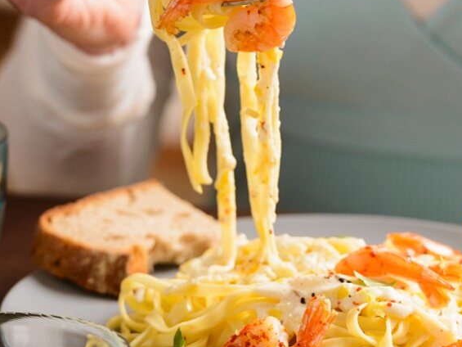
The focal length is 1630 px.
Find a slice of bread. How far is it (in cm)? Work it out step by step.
Location: (121, 235)
Endpoints: (33, 251), (215, 220)
Apparent size = sqrt((215 - 33)^2 + (251 - 220)^2) = 185 px
Physical size: about 10.7 cm
Distance = focal length * physical size / apparent size = 1630 * 10.7 / 185 = 94.3 cm
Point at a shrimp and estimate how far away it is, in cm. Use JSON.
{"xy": [241, 20], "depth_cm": 76.7}
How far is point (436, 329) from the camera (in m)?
0.77
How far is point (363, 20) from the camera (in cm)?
119.8
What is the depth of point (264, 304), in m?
0.79
